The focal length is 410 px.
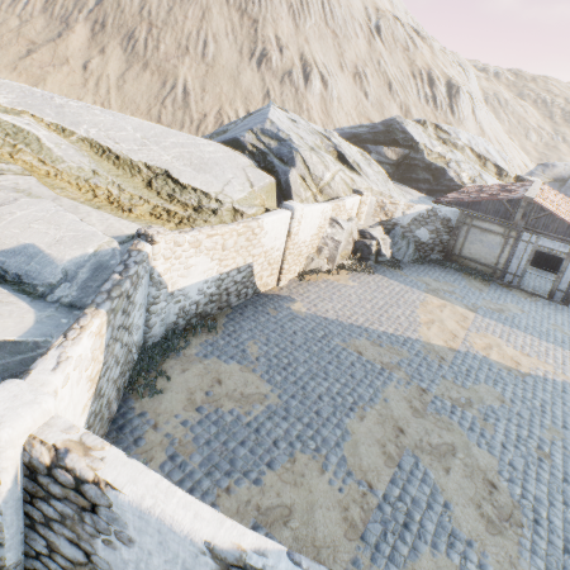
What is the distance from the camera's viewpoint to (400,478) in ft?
29.5

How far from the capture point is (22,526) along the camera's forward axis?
15.6ft

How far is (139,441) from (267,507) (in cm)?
275

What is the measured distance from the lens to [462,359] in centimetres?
1383

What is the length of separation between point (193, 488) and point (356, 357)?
250 inches

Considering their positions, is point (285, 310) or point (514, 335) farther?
point (514, 335)

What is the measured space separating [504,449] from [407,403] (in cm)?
230

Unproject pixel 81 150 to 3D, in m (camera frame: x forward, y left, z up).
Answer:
(12.73, 6.80, 4.54)

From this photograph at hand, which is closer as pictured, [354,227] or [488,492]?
[488,492]

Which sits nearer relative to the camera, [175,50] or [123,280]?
[123,280]

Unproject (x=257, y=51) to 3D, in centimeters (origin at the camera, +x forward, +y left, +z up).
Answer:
(4744, 342, 2942)

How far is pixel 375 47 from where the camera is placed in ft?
190

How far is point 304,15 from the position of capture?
53239mm

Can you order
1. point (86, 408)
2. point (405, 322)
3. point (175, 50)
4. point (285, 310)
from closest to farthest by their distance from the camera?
point (86, 408) < point (285, 310) < point (405, 322) < point (175, 50)

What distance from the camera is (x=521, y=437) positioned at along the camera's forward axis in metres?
11.0

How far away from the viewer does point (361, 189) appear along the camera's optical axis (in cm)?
2002

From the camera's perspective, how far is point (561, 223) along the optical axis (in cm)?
1926

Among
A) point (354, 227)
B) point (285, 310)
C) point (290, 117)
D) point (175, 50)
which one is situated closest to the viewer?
point (285, 310)

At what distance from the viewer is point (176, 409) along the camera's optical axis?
922 cm

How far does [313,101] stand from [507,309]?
122ft

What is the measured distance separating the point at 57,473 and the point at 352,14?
71551 mm

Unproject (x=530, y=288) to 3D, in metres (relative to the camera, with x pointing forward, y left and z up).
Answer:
(21.71, -12.53, 0.02)

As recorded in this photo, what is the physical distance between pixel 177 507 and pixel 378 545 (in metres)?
4.91
